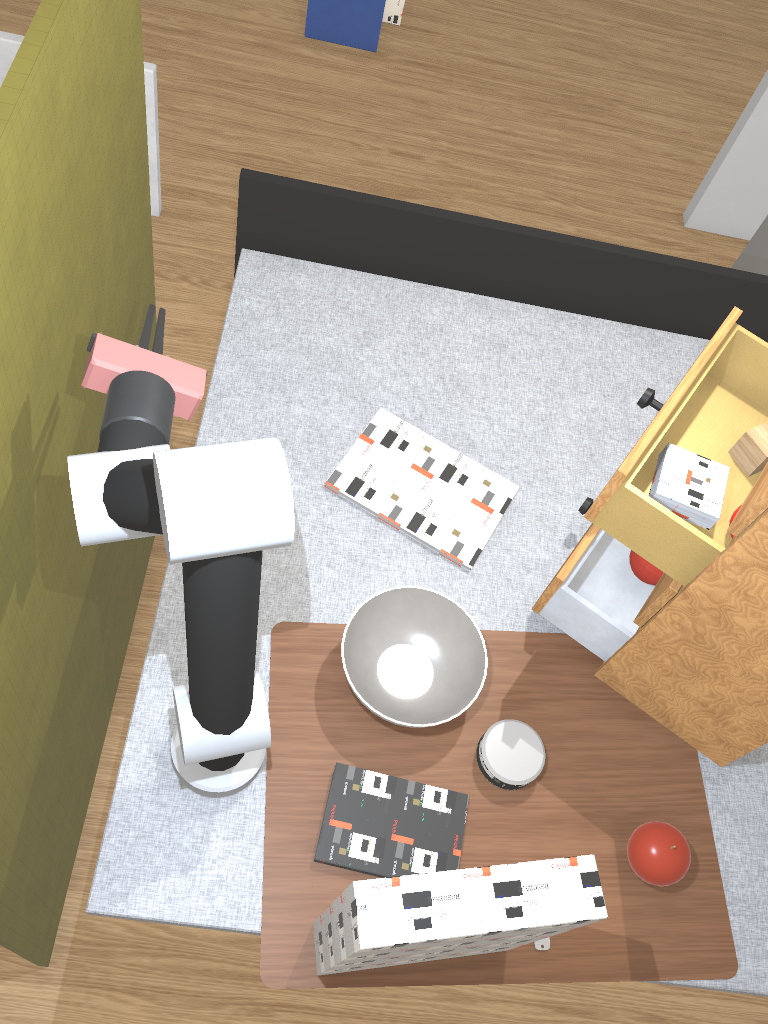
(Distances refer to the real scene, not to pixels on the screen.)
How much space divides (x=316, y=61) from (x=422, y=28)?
1.591 feet

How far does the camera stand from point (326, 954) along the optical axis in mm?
1001

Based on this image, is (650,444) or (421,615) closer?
(650,444)

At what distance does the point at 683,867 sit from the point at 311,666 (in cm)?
52.5

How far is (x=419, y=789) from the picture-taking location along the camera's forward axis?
1.188 m

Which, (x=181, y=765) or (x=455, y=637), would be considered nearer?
(x=181, y=765)

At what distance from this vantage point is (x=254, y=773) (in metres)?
1.146

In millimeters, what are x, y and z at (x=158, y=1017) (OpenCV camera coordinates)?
(-436, 977, 1826)

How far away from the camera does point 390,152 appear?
3.162 m

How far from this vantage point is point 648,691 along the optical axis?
126.8cm

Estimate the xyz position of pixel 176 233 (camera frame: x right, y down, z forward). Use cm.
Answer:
(-61.9, -83.1, 282.0)

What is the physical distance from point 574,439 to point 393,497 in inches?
13.14

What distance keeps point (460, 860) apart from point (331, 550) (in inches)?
17.74

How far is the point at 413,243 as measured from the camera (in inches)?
61.34

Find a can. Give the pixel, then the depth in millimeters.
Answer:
(510,754), 1209 millimeters

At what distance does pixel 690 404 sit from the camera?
124.7 cm

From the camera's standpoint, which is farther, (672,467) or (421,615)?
(421,615)

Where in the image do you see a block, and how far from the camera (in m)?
[752, 450], 1.180 m

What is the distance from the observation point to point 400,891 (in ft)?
2.720
